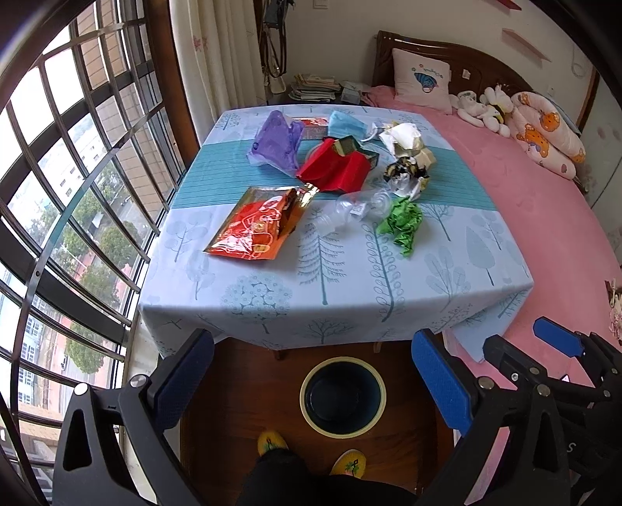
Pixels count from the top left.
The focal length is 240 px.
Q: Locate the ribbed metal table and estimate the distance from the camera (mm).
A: no ribbed metal table in view
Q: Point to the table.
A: (349, 280)
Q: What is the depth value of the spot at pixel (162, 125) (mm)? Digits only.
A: 680
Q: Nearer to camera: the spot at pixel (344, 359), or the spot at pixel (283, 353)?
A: spot at pixel (344, 359)
